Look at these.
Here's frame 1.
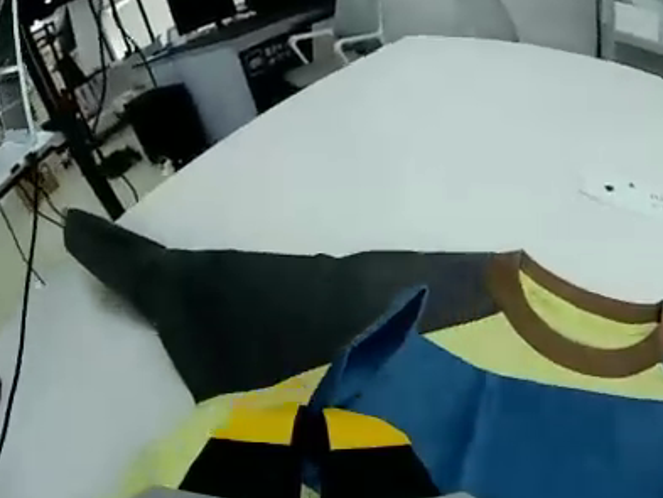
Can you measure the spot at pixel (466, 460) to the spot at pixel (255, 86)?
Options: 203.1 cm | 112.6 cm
203.1 cm

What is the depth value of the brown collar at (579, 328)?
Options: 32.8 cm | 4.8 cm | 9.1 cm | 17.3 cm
17.3 cm

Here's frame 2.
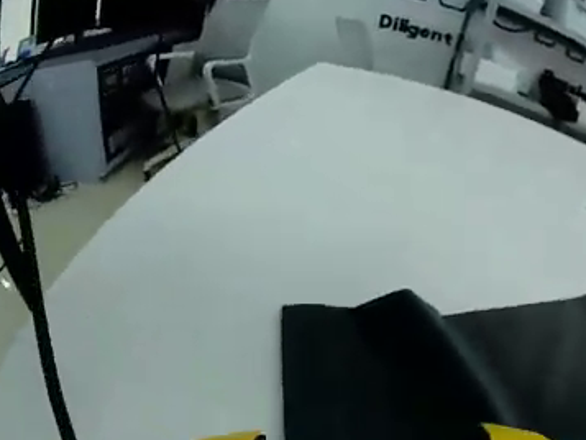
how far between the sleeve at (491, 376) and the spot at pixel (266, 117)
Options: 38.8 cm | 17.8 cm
38.8 cm

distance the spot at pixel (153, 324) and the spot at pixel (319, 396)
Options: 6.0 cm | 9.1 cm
9.1 cm

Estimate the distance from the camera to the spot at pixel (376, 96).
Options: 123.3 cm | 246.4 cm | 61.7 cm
61.7 cm

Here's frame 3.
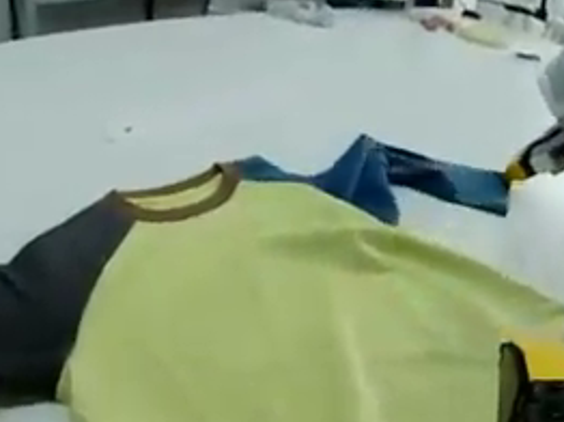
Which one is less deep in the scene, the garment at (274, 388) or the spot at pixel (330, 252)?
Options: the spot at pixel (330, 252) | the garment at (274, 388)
the garment at (274, 388)

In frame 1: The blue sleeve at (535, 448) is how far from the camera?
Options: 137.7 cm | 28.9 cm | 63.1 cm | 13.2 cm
13.2 cm

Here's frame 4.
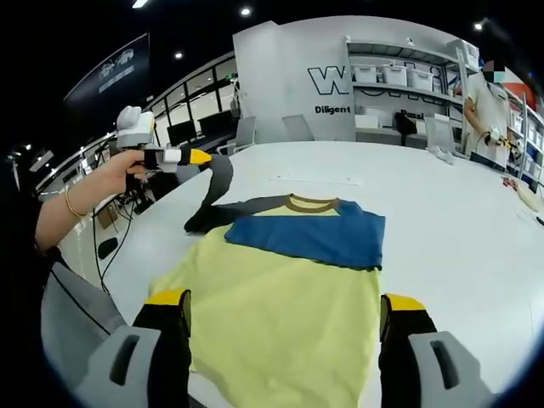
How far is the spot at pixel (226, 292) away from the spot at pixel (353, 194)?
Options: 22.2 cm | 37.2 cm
37.2 cm

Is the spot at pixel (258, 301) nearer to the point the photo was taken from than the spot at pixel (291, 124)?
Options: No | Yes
Yes

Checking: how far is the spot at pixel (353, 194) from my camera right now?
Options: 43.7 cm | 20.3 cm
43.7 cm

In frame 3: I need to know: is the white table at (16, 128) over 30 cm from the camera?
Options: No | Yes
Yes

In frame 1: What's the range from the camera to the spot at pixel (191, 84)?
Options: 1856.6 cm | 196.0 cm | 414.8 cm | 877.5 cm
196.0 cm

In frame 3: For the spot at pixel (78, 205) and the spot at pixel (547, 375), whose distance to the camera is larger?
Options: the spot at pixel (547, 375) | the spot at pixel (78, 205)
the spot at pixel (78, 205)

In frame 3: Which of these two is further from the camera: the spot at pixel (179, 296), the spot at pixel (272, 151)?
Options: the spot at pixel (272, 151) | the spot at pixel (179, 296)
the spot at pixel (272, 151)

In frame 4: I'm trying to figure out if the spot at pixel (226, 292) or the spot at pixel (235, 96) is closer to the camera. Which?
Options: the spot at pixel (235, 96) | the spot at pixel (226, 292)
the spot at pixel (226, 292)

